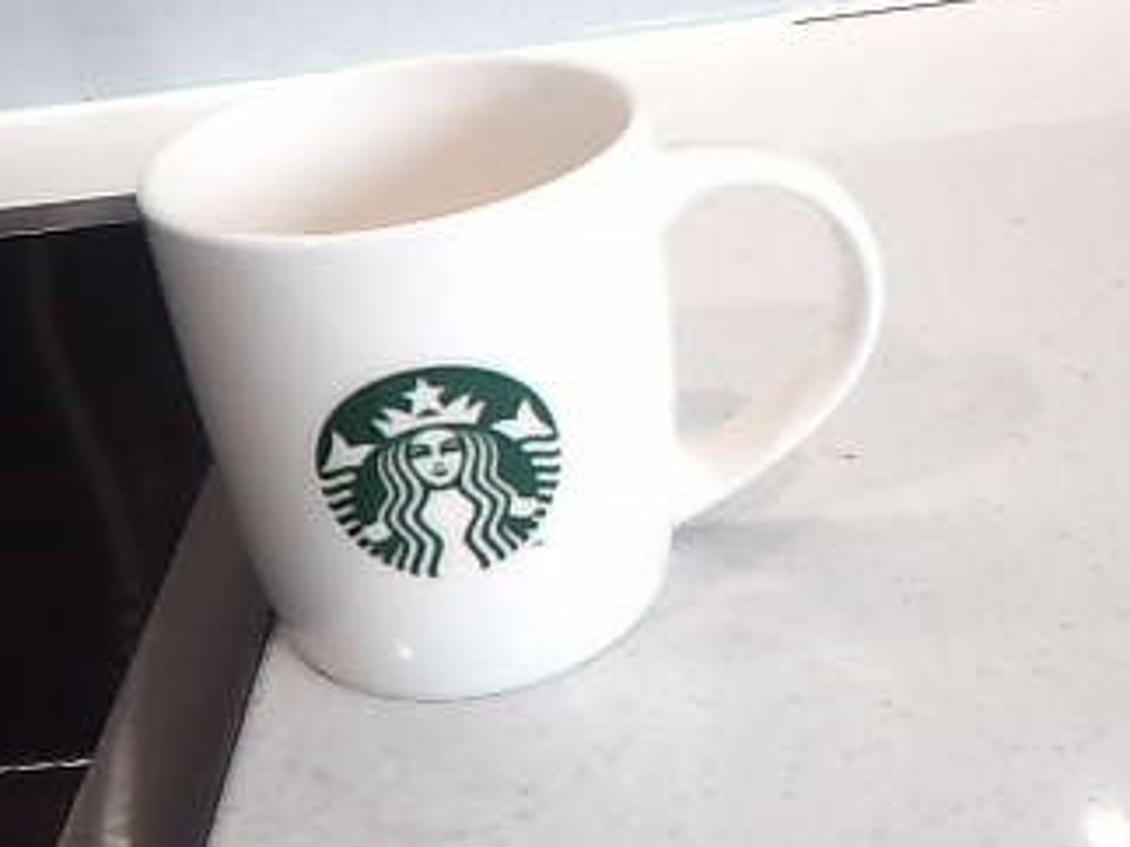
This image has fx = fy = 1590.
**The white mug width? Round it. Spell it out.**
Twelve centimetres.

